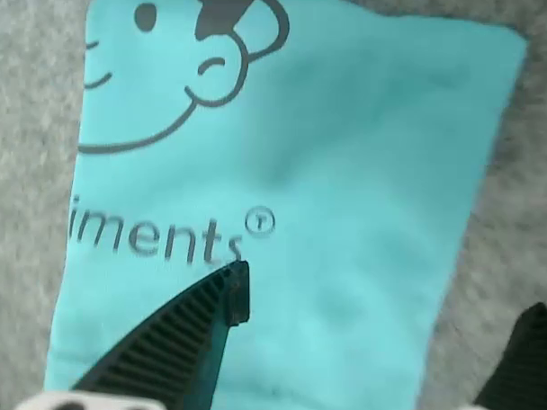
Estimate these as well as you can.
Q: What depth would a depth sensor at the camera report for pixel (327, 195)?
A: 6.7 in from the camera.
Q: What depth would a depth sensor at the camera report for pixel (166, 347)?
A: 3.7 in from the camera.
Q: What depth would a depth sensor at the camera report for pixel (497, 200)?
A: 6.2 in from the camera.
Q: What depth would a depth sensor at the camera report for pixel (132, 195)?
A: 6.9 in from the camera.
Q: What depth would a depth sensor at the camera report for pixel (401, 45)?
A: 6.0 in from the camera.
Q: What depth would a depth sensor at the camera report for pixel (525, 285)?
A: 6.4 in from the camera.
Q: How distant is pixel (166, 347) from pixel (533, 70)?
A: About 6.0 in, straight-line.
